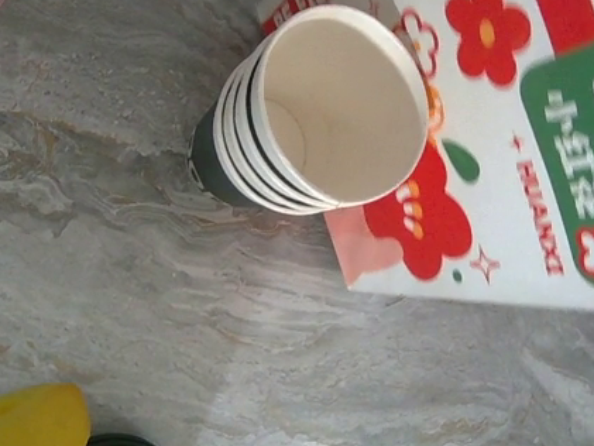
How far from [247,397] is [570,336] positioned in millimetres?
336

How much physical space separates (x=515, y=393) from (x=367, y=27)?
38.0cm

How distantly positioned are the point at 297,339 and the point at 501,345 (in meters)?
0.205

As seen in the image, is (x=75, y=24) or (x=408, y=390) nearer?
(x=75, y=24)

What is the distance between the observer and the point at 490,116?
0.806 feet

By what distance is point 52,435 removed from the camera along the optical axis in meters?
0.088

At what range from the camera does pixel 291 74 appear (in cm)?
30.6

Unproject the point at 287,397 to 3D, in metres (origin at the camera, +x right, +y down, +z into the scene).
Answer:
(-0.006, 0.122, 0.396)

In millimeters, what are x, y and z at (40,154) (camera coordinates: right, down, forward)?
(-150, -41, 336)

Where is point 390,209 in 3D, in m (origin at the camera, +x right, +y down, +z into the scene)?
(0.057, -0.008, 0.334)

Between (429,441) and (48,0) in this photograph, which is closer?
(48,0)

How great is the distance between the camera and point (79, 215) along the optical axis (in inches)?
13.54

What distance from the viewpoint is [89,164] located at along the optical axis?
1.141ft

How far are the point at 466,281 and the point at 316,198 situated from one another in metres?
0.110

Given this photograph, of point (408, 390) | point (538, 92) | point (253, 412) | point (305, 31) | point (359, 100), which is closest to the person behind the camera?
point (538, 92)

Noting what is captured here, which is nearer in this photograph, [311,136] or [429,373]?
[311,136]

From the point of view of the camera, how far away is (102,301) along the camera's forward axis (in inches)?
13.67

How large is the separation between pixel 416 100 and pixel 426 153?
0.121 feet

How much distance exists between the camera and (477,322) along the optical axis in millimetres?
477

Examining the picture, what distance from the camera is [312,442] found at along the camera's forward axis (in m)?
0.402

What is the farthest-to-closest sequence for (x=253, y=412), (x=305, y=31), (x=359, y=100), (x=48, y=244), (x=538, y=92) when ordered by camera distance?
1. (x=253, y=412)
2. (x=48, y=244)
3. (x=359, y=100)
4. (x=305, y=31)
5. (x=538, y=92)

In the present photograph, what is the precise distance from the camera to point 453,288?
30.7 centimetres

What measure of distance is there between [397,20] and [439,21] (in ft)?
0.095
